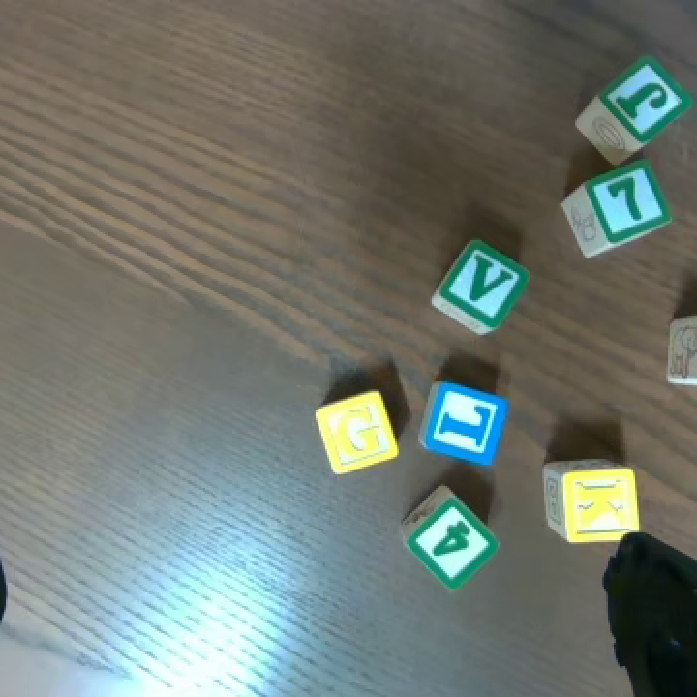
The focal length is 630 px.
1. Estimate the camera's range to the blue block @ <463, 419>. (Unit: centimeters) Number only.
27.1
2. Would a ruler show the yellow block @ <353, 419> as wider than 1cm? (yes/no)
yes
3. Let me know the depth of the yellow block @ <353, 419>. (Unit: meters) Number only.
0.276
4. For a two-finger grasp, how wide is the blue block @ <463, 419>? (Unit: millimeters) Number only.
32
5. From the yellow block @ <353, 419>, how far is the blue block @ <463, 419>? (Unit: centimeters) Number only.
4.7
